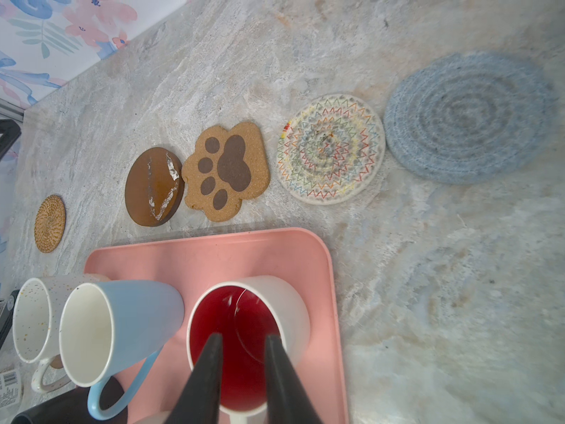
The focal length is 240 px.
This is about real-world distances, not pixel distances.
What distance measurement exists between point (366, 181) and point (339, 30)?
0.164m

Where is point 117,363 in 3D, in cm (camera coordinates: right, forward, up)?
(-14.4, 18.8, -12.4)

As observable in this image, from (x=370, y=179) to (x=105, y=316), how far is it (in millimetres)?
306

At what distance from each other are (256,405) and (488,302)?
184 millimetres

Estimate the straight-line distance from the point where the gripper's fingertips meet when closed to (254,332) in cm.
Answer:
16.2

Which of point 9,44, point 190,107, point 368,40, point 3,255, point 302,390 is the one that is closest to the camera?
point 302,390

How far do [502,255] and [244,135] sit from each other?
0.837 feet

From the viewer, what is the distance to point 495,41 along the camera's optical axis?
0.226 meters

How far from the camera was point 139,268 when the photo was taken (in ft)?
1.031

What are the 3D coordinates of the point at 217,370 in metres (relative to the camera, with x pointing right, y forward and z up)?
(-0.022, 0.076, -0.049)

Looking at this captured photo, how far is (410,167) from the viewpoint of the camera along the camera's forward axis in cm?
22.8

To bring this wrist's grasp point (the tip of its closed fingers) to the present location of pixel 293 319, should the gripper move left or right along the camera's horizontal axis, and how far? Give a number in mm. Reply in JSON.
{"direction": "right", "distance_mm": 21}

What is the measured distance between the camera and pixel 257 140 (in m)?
0.283

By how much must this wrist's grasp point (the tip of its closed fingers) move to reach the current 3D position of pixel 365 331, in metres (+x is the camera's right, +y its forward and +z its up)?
(0.085, 0.129, -0.047)

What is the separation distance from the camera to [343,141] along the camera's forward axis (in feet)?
0.815

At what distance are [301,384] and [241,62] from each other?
343 mm

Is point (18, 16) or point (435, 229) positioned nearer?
point (435, 229)

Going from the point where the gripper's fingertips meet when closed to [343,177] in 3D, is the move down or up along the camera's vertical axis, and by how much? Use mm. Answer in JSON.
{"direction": "up", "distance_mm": 82}

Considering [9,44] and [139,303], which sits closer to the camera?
[139,303]

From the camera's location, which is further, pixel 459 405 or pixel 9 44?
pixel 9 44

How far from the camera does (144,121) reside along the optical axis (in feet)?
1.202

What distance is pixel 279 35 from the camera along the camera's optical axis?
299 mm

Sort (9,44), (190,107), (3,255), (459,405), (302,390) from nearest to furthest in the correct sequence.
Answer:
(302,390)
(459,405)
(190,107)
(9,44)
(3,255)

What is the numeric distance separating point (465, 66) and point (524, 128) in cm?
6.4

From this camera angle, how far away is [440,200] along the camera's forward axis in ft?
0.724

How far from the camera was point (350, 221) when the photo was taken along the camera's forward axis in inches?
9.46

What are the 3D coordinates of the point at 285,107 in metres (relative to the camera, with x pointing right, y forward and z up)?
(0.001, 0.282, 0.114)
